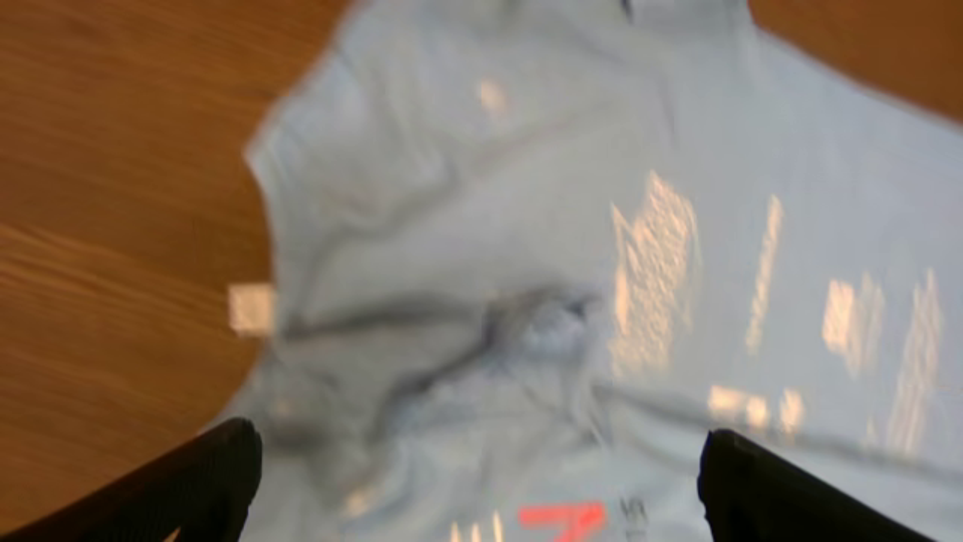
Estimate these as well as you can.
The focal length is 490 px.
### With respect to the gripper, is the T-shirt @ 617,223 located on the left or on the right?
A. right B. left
A

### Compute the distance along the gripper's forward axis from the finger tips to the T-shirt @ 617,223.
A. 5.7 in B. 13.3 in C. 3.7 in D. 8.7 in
D

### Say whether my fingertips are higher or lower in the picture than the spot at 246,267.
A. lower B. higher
A

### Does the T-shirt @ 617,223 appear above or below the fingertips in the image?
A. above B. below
A

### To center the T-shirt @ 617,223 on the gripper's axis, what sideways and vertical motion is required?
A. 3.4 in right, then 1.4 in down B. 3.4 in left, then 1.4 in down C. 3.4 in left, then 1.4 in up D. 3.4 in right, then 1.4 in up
A

